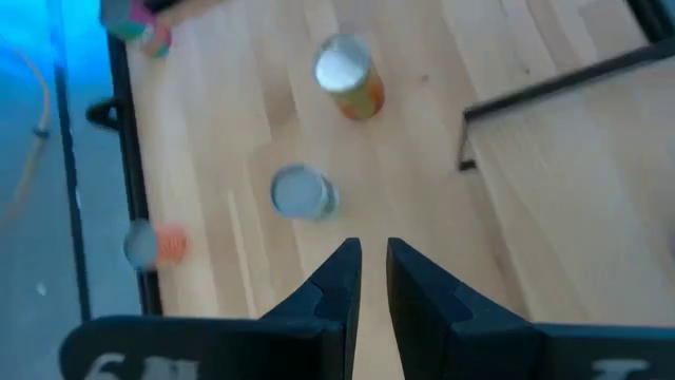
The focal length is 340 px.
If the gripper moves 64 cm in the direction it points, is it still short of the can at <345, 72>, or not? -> No
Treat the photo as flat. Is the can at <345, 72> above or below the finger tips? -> Above
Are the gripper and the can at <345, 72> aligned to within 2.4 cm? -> No
